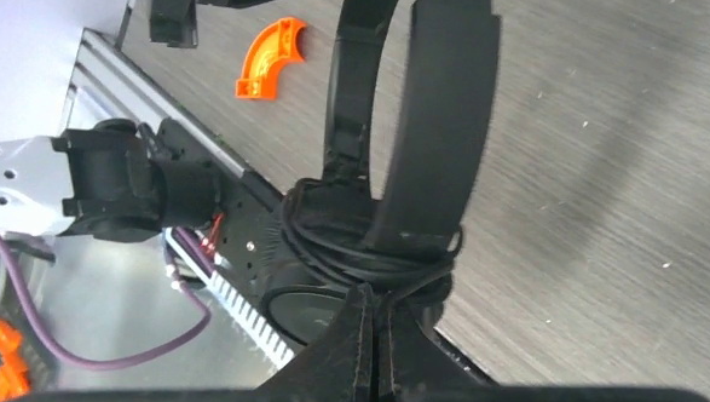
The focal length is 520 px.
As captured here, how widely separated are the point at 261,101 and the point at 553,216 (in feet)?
0.931

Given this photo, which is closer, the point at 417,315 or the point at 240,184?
the point at 417,315

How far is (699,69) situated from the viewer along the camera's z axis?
10.86 inches

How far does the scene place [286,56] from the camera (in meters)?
0.452

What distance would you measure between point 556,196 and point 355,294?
0.750ft

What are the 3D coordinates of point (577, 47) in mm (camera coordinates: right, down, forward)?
(136, -93, 317)

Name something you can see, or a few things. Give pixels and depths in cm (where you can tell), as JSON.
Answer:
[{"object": "grey table", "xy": [704, 98], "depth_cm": 27.4}, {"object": "black headphones", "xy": [438, 86], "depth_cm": 14.0}, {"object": "thin black cord", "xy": [319, 243]}]

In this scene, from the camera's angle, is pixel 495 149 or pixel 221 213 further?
pixel 221 213

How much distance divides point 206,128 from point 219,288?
160 mm

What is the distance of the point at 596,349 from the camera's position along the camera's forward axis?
1.001ft

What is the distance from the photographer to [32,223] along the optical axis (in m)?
0.376

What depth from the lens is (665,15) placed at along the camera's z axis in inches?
11.31

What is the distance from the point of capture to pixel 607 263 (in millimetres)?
303

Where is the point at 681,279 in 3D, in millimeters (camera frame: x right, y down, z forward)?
(183, 44, 279)

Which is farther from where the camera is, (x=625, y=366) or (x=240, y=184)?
(x=240, y=184)

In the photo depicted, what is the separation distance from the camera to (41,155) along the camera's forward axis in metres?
0.377

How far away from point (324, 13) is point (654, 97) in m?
0.263

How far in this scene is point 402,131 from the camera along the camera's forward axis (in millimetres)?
144
